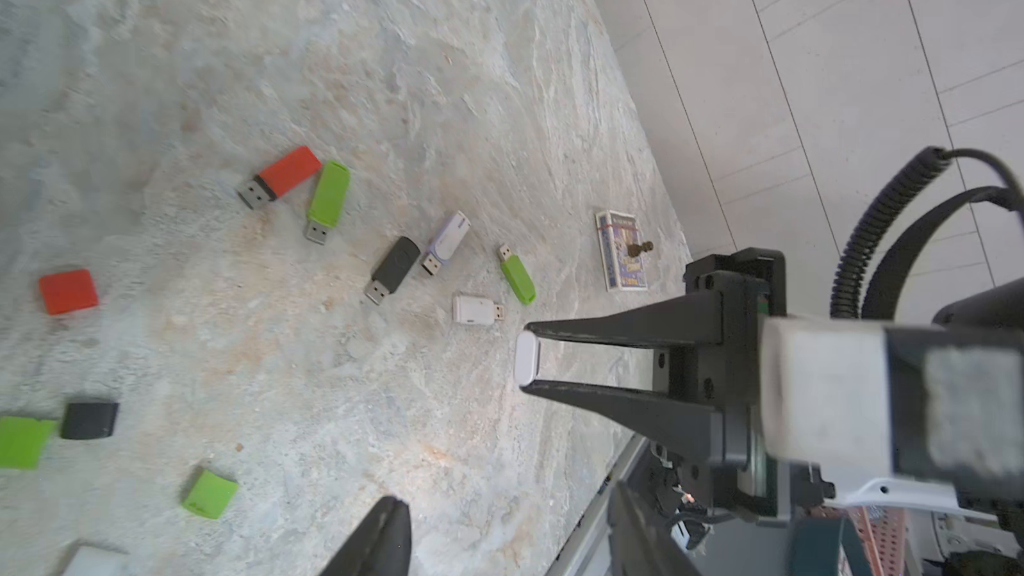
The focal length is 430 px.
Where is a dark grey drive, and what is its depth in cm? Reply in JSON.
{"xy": [393, 268], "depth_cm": 30.1}
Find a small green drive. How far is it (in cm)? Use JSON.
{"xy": [518, 280], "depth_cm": 38.0}
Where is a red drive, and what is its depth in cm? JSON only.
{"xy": [280, 176], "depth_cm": 26.1}
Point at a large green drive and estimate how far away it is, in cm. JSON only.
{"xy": [329, 197], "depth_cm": 27.8}
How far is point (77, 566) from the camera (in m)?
0.175
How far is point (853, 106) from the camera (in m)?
0.530
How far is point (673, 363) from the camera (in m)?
0.182
